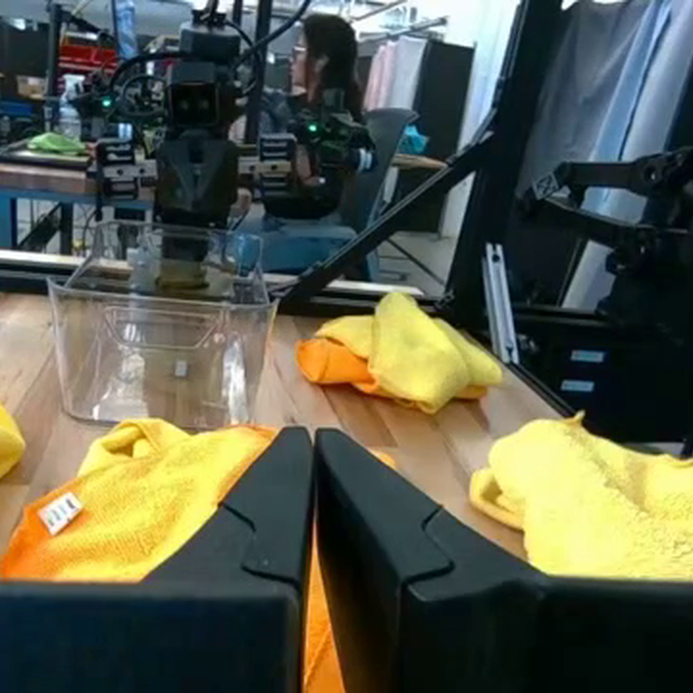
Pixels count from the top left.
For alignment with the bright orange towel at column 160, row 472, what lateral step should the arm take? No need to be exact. 68 mm left.
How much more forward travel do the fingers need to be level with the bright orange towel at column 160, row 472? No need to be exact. Close to 214 mm.
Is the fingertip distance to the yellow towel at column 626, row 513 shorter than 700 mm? Yes
